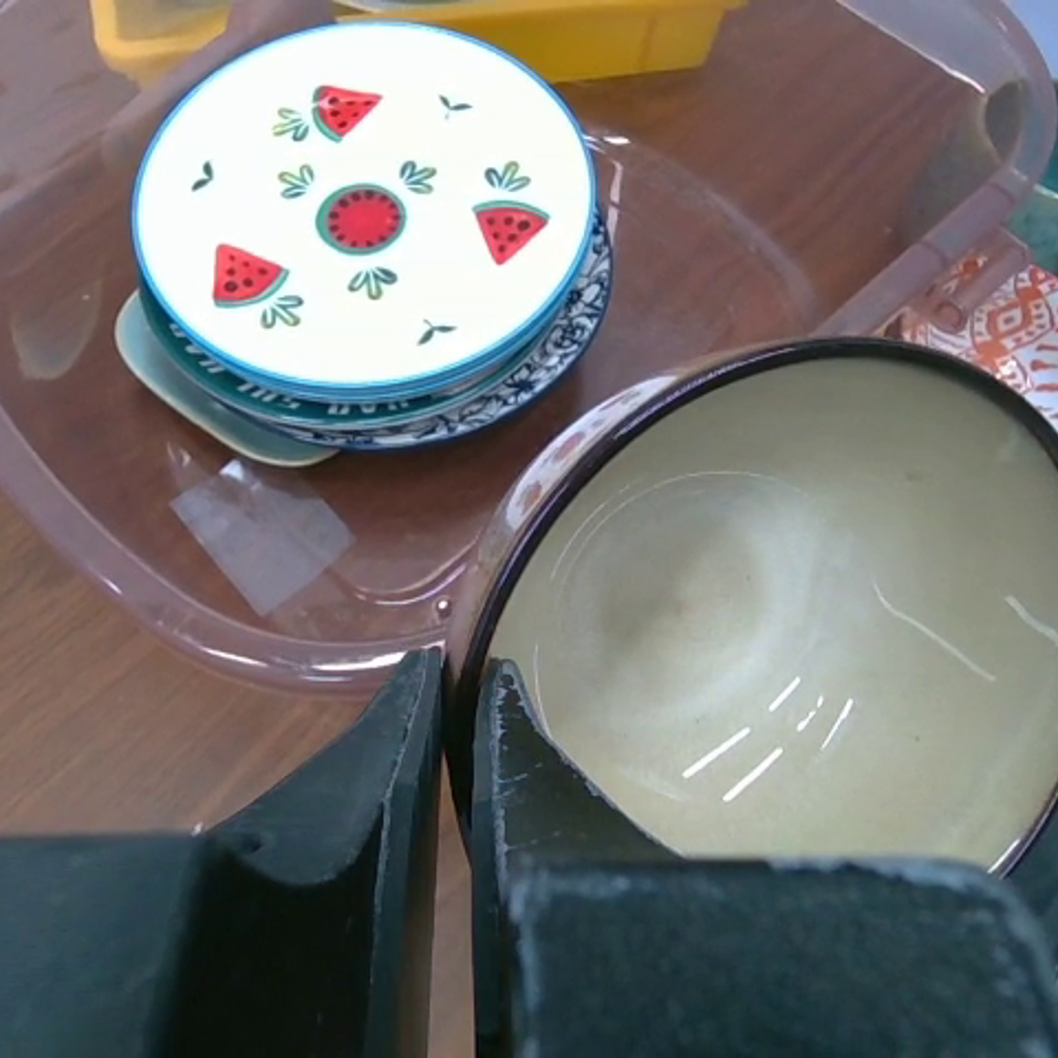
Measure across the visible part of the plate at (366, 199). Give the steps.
Real size: about 20.4 cm
Edge pixels: (135, 211), (591, 211)
Size in pixels = 591 - 135 = 456 px
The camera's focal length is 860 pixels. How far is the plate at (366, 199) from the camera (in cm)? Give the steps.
Depth = focal length * real size / size in pixels = 860 * 20.4 / 456 = 38.5 cm
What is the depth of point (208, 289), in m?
0.37
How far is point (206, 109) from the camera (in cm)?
40.3
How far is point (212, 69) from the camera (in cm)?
40.5
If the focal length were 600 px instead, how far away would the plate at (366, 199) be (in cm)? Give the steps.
Depth = focal length * real size / size in pixels = 600 * 20.4 / 456 = 26.8 cm
